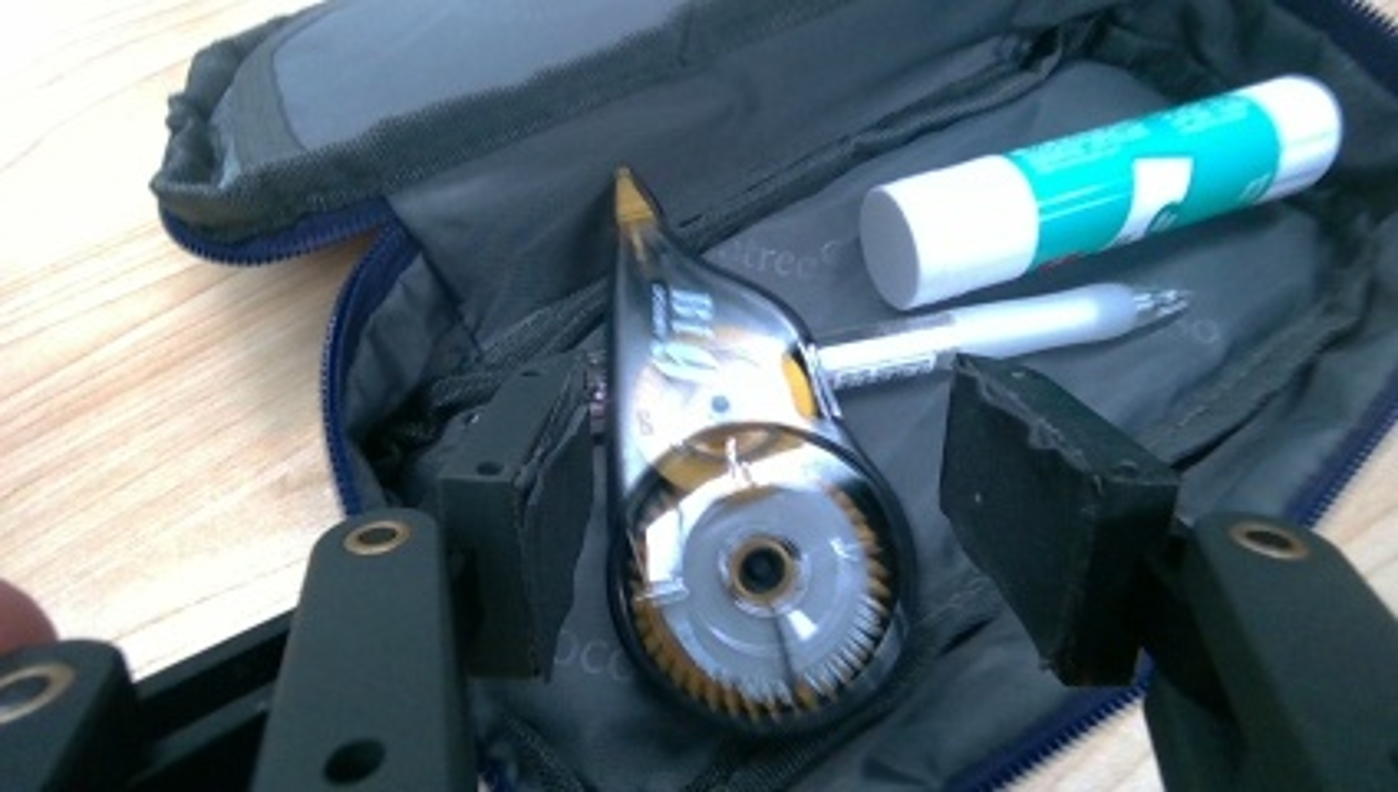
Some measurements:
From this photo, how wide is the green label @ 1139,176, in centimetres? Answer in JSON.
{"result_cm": 2.3}
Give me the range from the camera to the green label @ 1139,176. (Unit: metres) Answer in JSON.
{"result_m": 0.140}
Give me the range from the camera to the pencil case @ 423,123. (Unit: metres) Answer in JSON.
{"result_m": 0.121}
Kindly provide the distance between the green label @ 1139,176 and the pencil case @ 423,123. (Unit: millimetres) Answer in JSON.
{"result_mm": 135}
